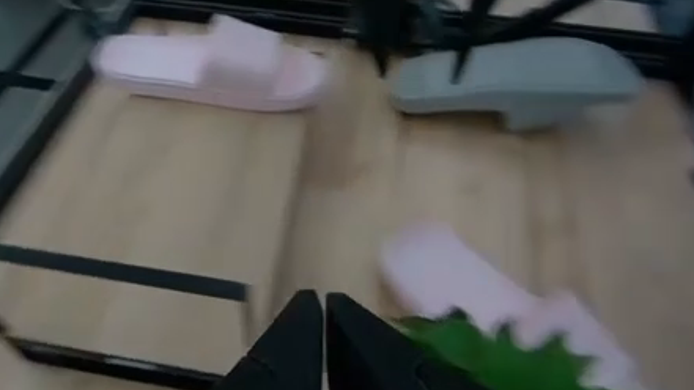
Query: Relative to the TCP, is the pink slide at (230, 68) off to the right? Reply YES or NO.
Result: NO
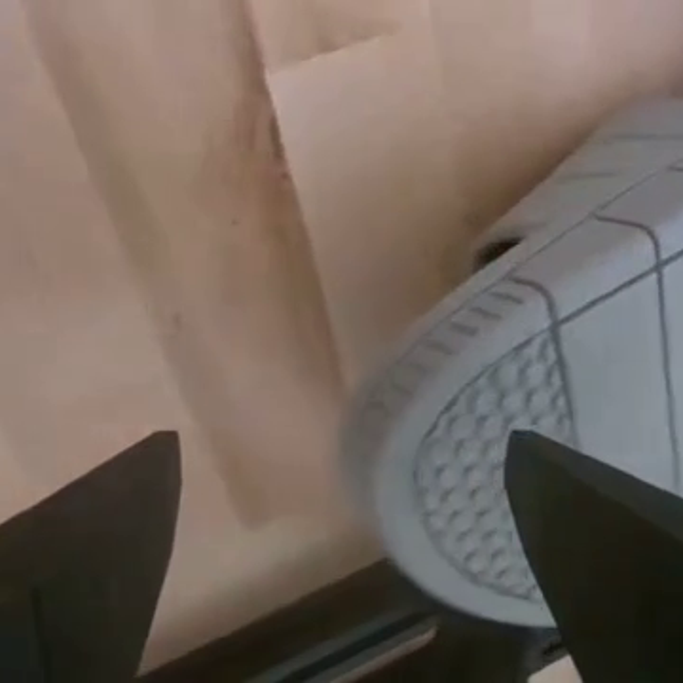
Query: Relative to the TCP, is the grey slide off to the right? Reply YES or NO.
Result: YES
